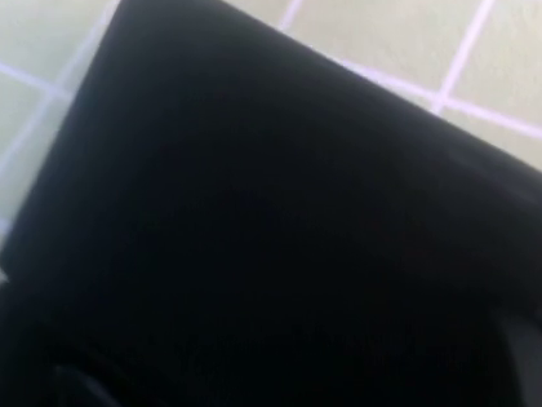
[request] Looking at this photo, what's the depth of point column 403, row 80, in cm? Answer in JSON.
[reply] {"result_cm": 21.8}
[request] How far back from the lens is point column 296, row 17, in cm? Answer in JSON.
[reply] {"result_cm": 22.8}
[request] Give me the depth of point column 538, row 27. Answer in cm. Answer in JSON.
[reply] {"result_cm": 21.9}
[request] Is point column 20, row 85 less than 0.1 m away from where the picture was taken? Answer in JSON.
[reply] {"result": false}
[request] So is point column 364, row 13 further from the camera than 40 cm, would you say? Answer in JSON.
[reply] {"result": false}
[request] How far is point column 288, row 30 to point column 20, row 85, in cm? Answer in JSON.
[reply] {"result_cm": 8.0}
